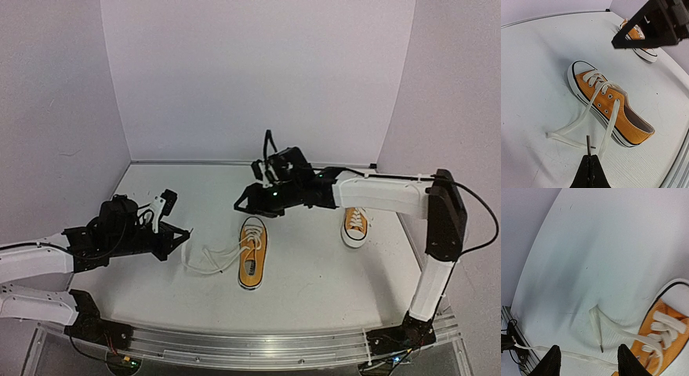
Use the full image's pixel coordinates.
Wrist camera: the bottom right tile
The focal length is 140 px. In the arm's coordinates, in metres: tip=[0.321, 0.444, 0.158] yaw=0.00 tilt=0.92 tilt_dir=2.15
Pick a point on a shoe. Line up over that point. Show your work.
Shoe: at (670, 336)
Where the gripper would land: (638, 331)
Offset right in the image ≈ 0.053 m
Offset up in the image ≈ -0.007 m
Image right, in the arm's axes = (cos(yaw), sin(yaw)) = (cos(0.00), sin(0.00)) = (1.000, 0.000)
Image up, in the arm's axes = (-sin(yaw), cos(yaw)) = (0.000, 1.000)
Move = offset right * image right + offset up * image up = 0.053 * (1.000, 0.000) + (-0.007) * (0.000, 1.000) = (0.053, -0.007) m
Goal = tip + move = (0.321, 0.444) + (0.053, -0.007) = (0.374, 0.437) m
Distance to move = sqrt(0.053^2 + (-0.007)^2) = 0.053 m
Lined up before the move (within 0.02 m)? 0.053 >= 0.02, so no
